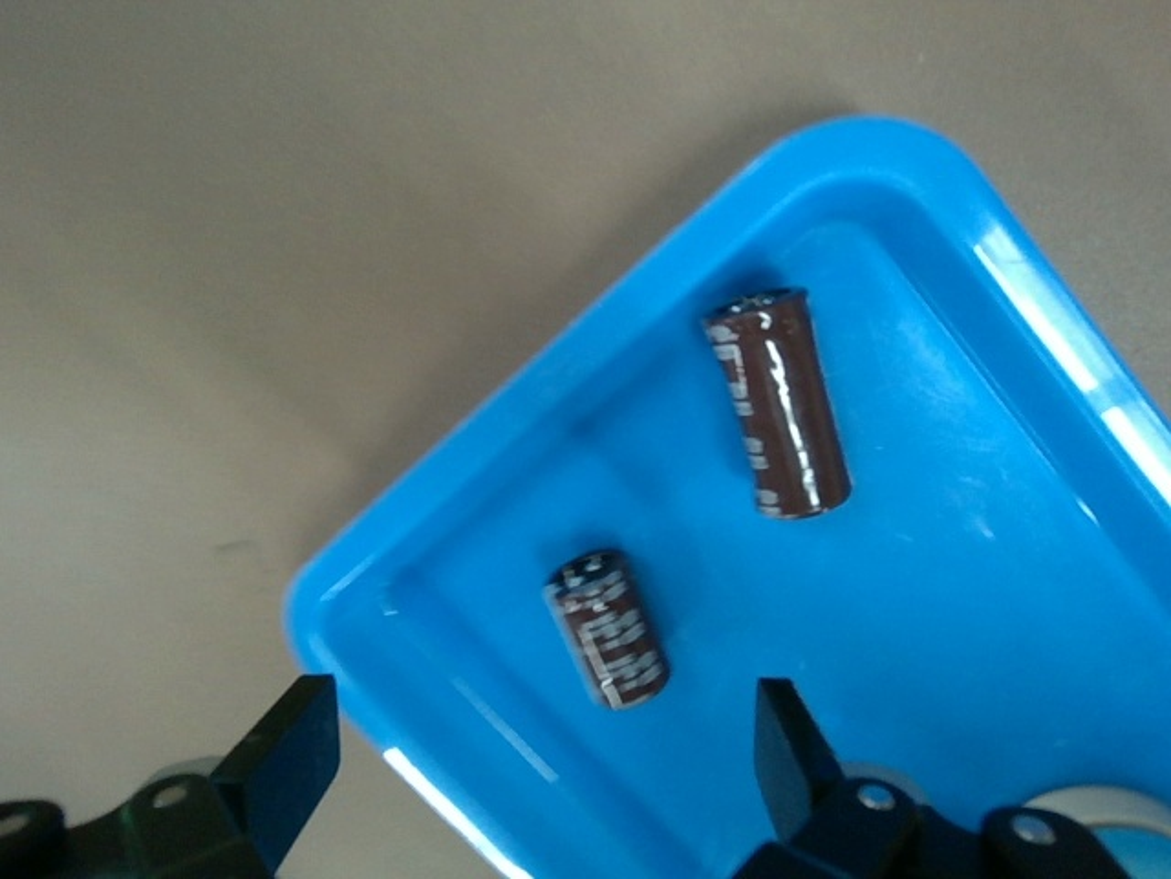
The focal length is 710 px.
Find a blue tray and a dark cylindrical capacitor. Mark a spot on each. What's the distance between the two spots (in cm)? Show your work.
Blue tray: pixel (965, 621), depth ≈ 23.1 cm
Dark cylindrical capacitor: pixel (762, 334), depth ≈ 18.5 cm
Gap in the image plane ≈ 11.6 cm
Depth gap = 23.1 − 18.5 = 4.6 cm
Distance = √(gap in the image plane² + depth gap²) = √(11.6² + 4.6²) = 12.5 cm
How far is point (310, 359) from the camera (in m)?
0.25
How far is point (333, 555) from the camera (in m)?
0.24
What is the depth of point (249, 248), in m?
0.24
